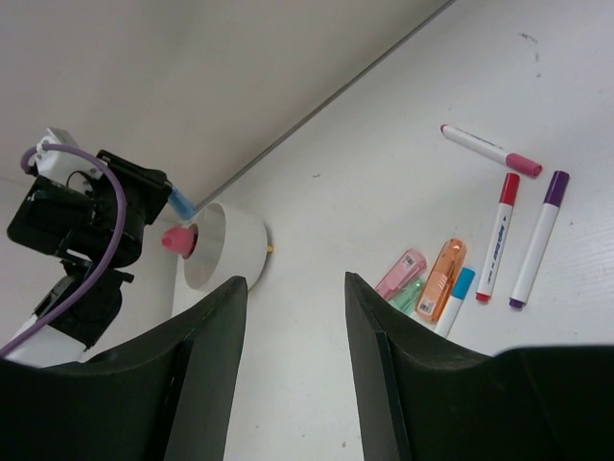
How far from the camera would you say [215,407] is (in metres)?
0.100

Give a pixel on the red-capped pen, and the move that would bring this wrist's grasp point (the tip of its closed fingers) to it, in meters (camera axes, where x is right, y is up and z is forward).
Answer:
[499,235], offset (0.181, 0.017, 0.200)

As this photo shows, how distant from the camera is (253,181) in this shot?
0.746 meters

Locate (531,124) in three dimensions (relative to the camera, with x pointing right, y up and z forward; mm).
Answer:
(212, 103, 356)

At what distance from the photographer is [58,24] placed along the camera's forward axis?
0.510 metres

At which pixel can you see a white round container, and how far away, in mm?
(230,252), 574 mm

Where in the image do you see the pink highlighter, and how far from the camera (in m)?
(401, 272), 0.415 m

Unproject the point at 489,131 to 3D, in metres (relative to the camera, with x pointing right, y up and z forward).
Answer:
(0.186, 0.105, 0.388)

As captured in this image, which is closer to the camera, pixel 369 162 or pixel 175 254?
pixel 369 162

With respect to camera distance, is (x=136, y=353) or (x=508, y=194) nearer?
(x=136, y=353)

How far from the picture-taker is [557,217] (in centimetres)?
31.9

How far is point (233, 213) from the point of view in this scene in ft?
1.953

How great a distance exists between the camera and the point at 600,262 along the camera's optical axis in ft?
0.947

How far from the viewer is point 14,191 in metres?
0.807

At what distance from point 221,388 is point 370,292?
2.07 inches

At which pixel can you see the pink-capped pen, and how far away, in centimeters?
(491, 151), 37.5 centimeters

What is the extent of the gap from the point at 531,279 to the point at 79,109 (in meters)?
0.722

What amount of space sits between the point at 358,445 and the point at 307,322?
167 millimetres

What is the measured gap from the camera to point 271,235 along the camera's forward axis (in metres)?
0.645

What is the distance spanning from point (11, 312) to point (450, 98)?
2.790ft

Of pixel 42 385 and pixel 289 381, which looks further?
pixel 289 381
